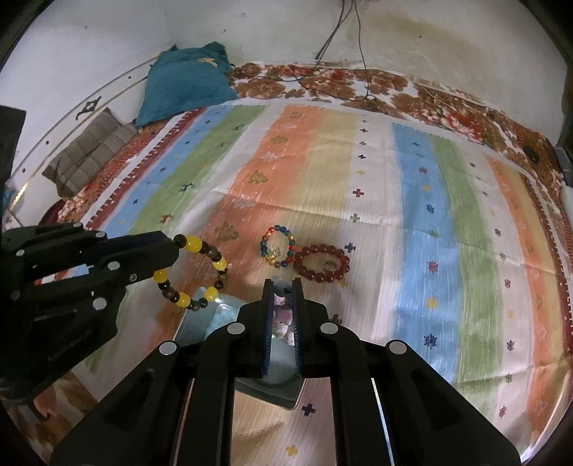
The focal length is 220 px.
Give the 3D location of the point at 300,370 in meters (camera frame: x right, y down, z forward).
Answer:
(0.005, 0.049, 0.068)

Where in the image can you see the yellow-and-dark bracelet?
(195, 274)

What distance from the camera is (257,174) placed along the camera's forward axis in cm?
42.3

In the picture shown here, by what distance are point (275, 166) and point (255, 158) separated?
5.7 cm

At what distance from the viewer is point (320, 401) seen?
0.197 meters

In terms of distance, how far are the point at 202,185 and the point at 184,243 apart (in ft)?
1.034

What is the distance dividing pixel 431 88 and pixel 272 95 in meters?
0.636

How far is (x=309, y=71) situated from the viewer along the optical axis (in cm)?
72.3

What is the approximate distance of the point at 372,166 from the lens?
0.417 metres

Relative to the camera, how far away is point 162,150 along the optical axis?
21.22 inches

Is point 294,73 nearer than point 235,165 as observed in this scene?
No

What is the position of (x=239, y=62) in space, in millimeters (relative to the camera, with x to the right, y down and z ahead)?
(-234, -854, 835)

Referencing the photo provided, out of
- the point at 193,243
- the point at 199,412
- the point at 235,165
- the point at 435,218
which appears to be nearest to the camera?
the point at 199,412

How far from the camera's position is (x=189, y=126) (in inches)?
23.50

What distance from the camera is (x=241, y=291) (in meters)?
0.290

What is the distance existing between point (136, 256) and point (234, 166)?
377mm

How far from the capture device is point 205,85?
628 mm

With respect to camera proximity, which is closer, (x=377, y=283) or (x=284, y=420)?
(x=284, y=420)
